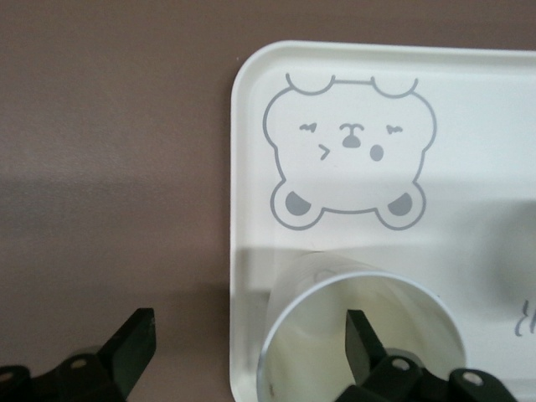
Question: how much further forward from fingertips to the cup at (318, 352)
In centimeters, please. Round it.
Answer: 2 centimeters or so.

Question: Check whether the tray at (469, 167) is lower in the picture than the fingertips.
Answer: No.

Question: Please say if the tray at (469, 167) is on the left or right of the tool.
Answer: Right, no doubt.

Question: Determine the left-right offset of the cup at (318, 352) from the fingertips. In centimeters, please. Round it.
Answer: Estimate: 4 centimeters to the right.

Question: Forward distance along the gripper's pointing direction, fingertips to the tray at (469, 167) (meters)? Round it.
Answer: Estimated 0.04 meters.

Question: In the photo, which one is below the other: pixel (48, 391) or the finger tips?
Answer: Pixel (48, 391) appears below the finger tips in the photo.

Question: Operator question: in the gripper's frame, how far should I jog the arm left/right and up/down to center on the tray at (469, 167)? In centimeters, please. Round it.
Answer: Shift 13 centimeters to the right and 8 centimeters up.

